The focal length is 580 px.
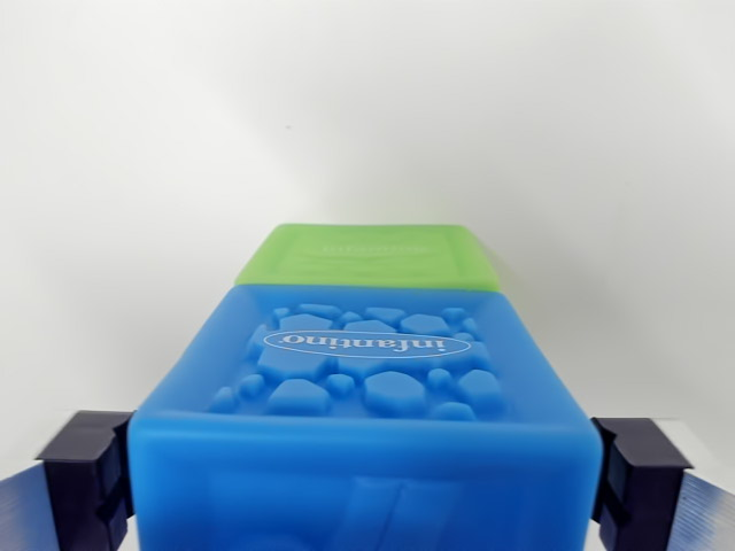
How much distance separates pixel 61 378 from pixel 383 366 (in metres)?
0.131

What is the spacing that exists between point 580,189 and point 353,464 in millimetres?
117

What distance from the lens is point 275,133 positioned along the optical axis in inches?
6.13

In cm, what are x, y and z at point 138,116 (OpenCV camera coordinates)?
(-6.3, -4.3, 15.5)

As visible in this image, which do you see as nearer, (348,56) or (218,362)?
(218,362)

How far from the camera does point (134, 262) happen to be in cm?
16.5

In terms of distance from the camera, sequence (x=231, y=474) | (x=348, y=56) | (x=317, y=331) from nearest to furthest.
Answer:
(x=231, y=474) → (x=317, y=331) → (x=348, y=56)

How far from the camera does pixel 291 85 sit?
152 mm

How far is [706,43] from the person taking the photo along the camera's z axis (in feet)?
0.490

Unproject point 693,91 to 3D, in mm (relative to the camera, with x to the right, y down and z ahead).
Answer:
(83, -49, 153)

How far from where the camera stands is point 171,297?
168 mm

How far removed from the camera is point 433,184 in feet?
0.522

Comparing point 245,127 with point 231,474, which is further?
point 245,127

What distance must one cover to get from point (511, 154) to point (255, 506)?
117mm

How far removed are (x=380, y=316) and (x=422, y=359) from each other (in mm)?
18

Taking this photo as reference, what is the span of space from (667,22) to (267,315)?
12.6 centimetres

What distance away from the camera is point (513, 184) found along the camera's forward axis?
159mm

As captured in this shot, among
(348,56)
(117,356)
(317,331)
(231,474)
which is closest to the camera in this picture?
(231,474)

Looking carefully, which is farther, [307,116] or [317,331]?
[307,116]

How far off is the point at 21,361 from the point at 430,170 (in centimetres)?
13.2

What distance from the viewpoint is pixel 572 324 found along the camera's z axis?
170mm

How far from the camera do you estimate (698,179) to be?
159mm

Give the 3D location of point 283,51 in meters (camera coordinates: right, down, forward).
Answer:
(-0.024, -0.058, 0.150)
